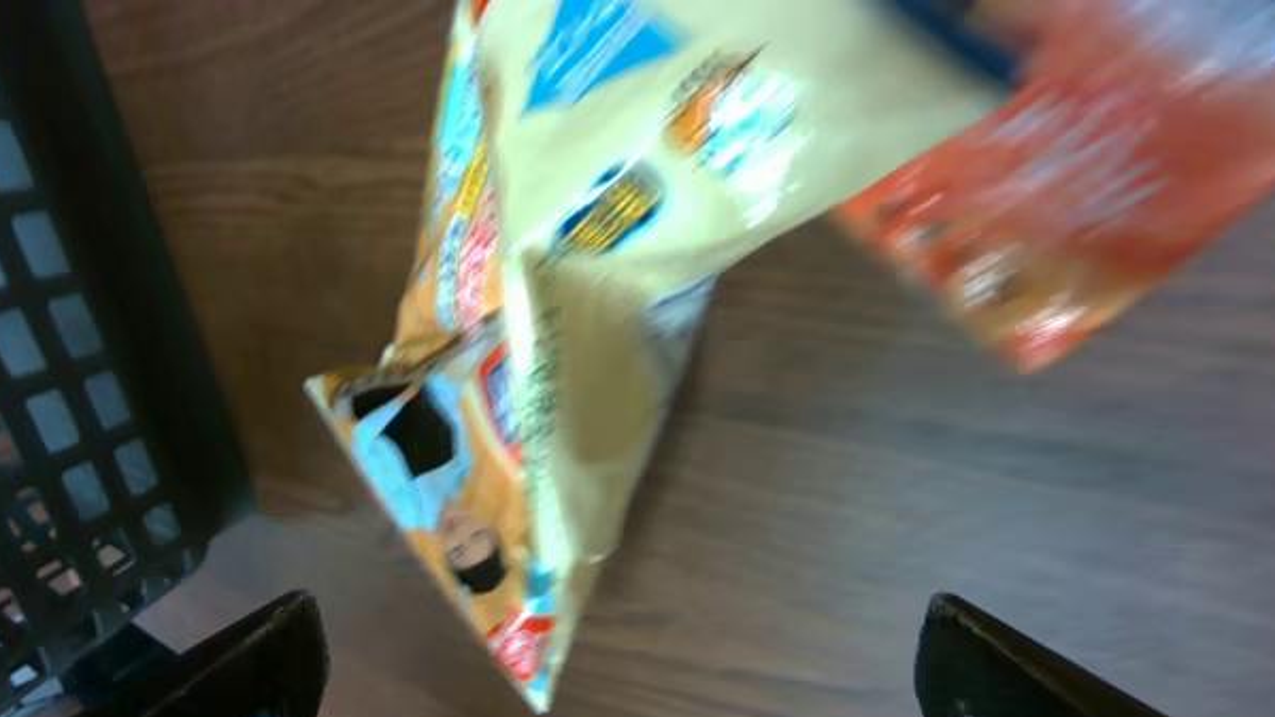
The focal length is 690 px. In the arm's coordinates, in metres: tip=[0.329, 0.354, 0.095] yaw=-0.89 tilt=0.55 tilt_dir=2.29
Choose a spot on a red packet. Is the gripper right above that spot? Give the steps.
Red packet: pixel (1052, 211)
Where the gripper would land: (831, 371)
Gap right in the image ~ 0.037 m
Gap up in the image ~ 0.049 m
Image right, in the arm's axes = (cos(yaw), sin(yaw)) = (cos(-0.89), sin(-0.89)) = (0.629, -0.777)
Image up, in the arm's axes = (-sin(yaw), cos(yaw)) = (0.777, 0.629)
Move = gap right * image right + gap up * image up = 0.037 * (0.629, -0.777) + 0.049 * (0.777, 0.629) = (0.061, 0.002) m
Target = tip + move = (0.329, 0.354) + (0.061, 0.002) = (0.390, 0.356) m
Length of the move = sqrt(0.061**2 + 0.002**2) = 0.061 m
Lined up (within 0.02 m)? 0.061 >= 0.02, so no
